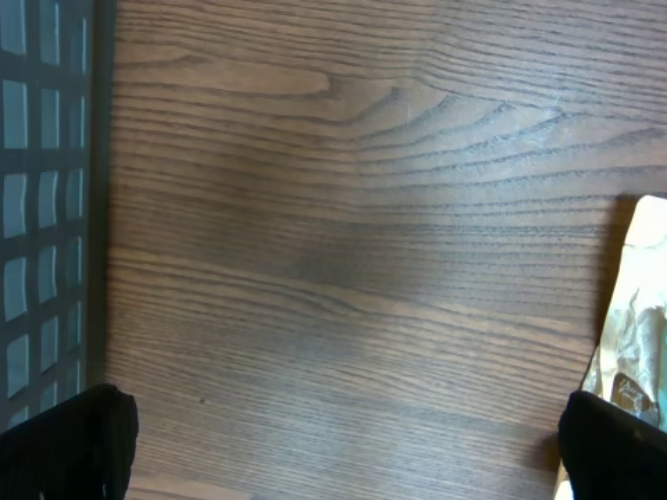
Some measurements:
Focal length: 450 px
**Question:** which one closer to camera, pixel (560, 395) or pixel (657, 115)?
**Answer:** Pixel (657, 115).

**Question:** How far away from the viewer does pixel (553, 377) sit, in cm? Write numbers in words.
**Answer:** Twenty-eight centimetres.

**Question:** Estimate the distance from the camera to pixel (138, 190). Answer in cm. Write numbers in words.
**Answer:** Twenty-eight centimetres.

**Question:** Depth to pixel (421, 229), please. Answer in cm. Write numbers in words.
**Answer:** Twenty-seven centimetres.

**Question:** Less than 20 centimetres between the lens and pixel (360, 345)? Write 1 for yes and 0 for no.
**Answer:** 0

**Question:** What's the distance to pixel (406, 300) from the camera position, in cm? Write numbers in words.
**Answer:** Twenty-eight centimetres.

